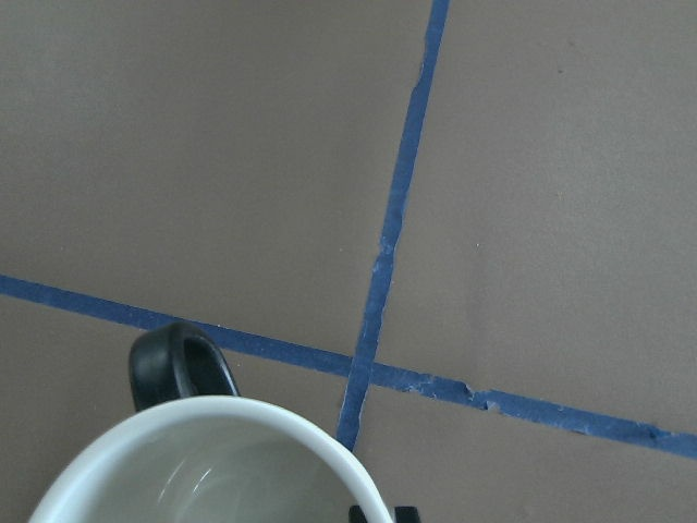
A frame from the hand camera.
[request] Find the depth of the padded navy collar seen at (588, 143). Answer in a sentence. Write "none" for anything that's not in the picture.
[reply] none
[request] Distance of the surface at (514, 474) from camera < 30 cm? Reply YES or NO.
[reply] YES
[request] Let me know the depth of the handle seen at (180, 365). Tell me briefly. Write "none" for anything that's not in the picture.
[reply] Estimated at 16.8 cm.
